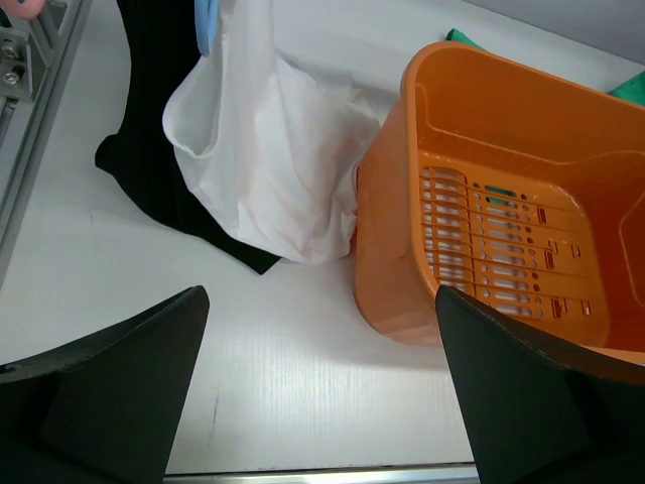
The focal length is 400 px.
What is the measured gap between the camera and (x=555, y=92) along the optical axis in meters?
0.41

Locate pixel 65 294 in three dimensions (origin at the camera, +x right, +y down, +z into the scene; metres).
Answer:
(-0.230, 0.041, 0.347)

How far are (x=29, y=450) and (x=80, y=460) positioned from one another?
0.01 metres

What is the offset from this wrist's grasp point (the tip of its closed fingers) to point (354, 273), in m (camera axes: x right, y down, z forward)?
(0.034, 0.011, 0.288)

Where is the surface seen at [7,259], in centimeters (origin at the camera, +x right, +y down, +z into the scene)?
(-27.6, 1.0, 34.0)

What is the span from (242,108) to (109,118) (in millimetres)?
161

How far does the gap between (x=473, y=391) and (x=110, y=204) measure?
1.240 ft

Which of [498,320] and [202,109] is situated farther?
[202,109]

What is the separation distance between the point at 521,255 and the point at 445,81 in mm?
240

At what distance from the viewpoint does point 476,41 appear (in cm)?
64.2

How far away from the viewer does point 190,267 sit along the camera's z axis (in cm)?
38.7

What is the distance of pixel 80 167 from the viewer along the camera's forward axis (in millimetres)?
385

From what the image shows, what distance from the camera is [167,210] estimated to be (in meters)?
0.37

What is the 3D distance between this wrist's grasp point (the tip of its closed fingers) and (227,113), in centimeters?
15.4

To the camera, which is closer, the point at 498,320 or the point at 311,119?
the point at 498,320

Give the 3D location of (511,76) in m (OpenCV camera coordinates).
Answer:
(0.187, -0.172, 0.391)

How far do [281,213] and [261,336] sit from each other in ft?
0.41

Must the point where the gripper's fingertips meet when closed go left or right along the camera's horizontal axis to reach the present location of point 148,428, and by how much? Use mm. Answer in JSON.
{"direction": "left", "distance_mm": 44}

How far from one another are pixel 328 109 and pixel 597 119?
11.90 inches

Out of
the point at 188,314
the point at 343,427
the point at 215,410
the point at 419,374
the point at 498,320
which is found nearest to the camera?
the point at 498,320

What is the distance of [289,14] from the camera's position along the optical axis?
535 millimetres

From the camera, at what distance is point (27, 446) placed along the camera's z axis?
0.205ft

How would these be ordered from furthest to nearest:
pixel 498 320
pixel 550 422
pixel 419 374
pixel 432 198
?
pixel 432 198 → pixel 419 374 → pixel 498 320 → pixel 550 422

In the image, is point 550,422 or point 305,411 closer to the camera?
point 550,422

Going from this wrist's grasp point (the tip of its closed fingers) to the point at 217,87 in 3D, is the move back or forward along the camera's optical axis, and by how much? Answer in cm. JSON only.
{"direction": "forward", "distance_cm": 7.9}

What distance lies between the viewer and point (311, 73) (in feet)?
1.68

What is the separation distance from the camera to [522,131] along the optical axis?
1.515 ft
